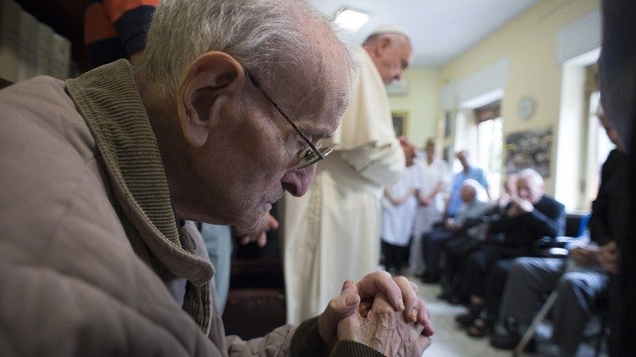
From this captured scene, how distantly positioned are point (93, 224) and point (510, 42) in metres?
6.00

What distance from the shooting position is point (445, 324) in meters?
3.31

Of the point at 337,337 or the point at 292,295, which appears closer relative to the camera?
the point at 337,337

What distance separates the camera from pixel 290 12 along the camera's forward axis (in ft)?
2.06

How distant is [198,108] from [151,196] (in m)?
0.14

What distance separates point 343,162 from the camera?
72.9 inches

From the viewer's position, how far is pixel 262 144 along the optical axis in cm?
63

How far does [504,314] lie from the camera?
296cm

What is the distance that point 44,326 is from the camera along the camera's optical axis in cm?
33

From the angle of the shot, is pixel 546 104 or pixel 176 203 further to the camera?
pixel 546 104

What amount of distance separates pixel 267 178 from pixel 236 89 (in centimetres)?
15

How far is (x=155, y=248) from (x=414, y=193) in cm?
520

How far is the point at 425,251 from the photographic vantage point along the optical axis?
516cm

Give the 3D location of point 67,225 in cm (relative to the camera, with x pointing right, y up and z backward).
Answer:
(-22, -4, -37)

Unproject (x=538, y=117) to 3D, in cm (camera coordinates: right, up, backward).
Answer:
(247, 69, -489)

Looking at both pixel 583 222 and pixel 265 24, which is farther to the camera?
pixel 583 222

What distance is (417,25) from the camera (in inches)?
226

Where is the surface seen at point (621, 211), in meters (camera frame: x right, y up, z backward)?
(0.28, -0.03, -0.40)

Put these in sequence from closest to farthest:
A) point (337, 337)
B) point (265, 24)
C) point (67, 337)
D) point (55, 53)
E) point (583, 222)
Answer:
point (67, 337)
point (265, 24)
point (337, 337)
point (55, 53)
point (583, 222)

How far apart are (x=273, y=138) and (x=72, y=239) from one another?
32 cm

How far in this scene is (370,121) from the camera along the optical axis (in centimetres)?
171

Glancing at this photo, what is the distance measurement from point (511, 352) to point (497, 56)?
4.26 meters

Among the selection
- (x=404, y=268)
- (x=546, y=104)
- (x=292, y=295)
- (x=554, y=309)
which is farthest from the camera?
(x=404, y=268)
